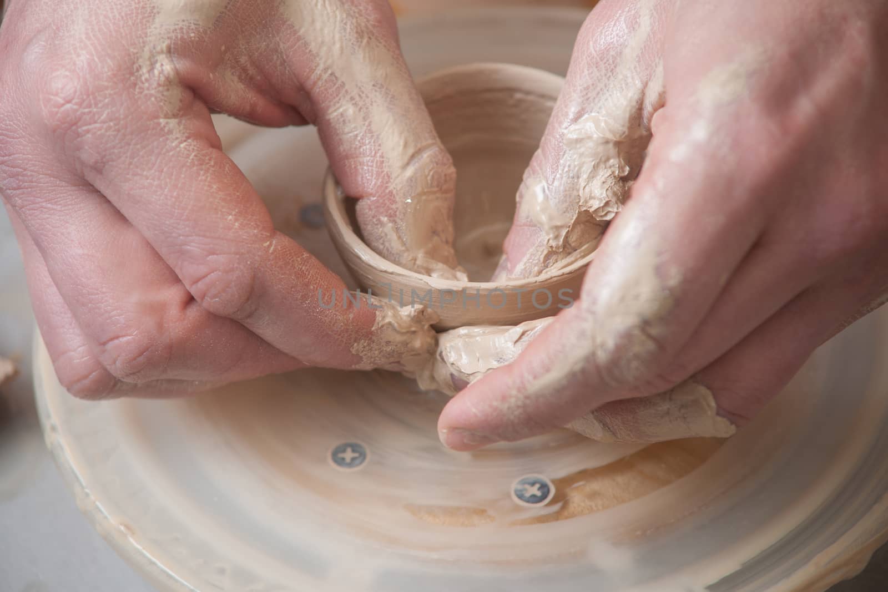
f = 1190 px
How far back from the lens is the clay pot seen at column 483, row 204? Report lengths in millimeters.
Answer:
Close to 355 millimeters.
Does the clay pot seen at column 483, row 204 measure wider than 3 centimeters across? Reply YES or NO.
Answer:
YES
